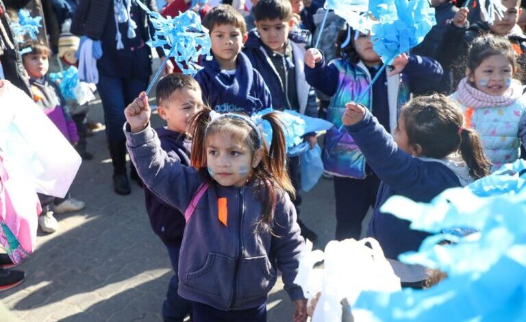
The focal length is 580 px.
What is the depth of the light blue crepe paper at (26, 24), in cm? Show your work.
Edge pixels: (23, 9), (23, 43)
Actual size ≈ 26.4 cm
Size in the image = 43 - 9 = 34 px
Depth = focal length × actual size / size in the image = 580 × 26.4 / 34 = 450.4 cm
